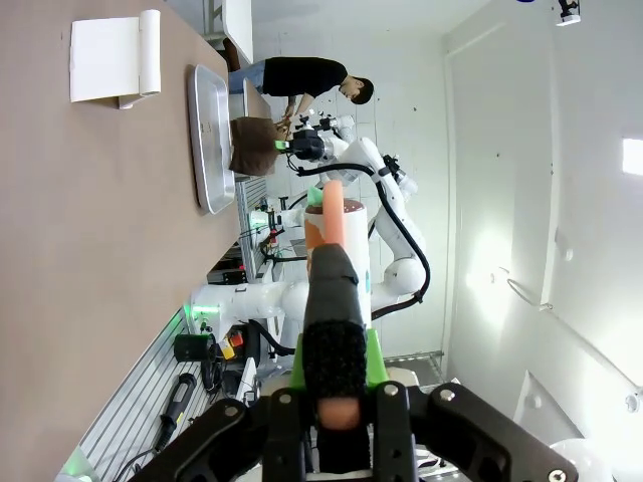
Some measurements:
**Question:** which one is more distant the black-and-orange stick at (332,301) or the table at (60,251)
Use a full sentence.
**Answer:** Between the black-and-orange stick at (332,301) and the table at (60,251), the object deeper in the scene is the table.

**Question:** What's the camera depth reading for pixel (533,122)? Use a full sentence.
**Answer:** Looking through the camera, pixel (533,122) is about 2.22 metres away.

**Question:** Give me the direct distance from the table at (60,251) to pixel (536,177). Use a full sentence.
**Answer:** The table at (60,251) and pixel (536,177) are 2.76 metres apart.

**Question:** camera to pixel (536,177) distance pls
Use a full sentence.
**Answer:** The camera sees pixel (536,177) at a depth of 2.32 metres.

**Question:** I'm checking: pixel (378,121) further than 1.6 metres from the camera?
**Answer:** yes

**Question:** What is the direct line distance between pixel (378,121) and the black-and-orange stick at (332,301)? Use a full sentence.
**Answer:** The estimated distance from the black-and-orange stick at (332,301) to pixel (378,121) is 4.17 metres.

